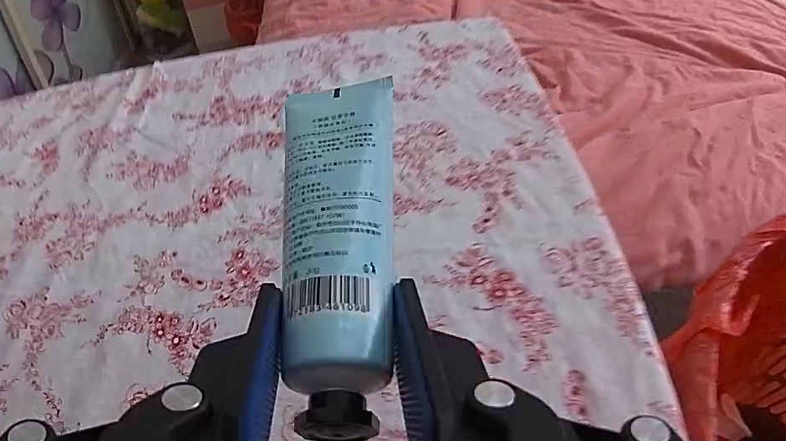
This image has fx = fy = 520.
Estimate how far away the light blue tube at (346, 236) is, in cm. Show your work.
Actual span ≈ 2.7 cm
Edges: (282, 236), (393, 236)
Apparent span = 393 - 282 = 111 px
Distance = focal length · actual span / apparent span = 520 · 2.7 / 111 = 12.6 cm
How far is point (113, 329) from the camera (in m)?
0.246
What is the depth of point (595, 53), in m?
0.851
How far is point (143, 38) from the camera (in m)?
2.248
